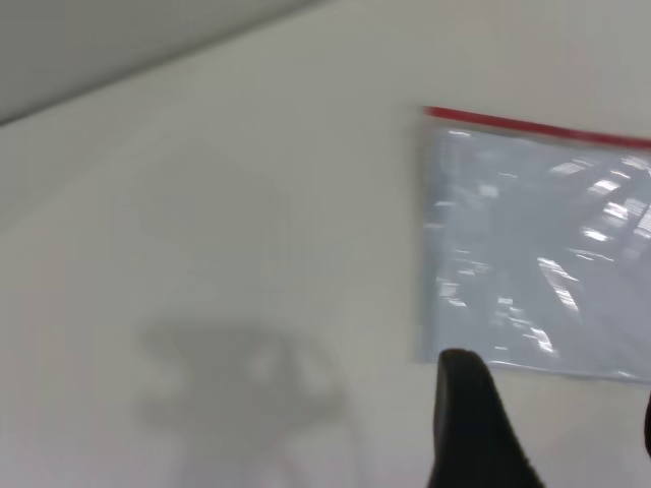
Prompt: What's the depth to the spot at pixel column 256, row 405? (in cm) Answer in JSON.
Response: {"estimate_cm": 54.5}

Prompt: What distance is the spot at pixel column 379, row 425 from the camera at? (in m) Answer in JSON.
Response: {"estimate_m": 0.553}

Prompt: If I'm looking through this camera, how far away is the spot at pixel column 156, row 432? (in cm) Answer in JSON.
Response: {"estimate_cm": 53.4}

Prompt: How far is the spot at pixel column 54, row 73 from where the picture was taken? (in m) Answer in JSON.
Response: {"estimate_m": 0.520}

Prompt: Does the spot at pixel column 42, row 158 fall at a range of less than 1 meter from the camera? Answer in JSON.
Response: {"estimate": true}

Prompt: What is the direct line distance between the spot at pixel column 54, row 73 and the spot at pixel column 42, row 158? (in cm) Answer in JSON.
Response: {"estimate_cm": 7.4}

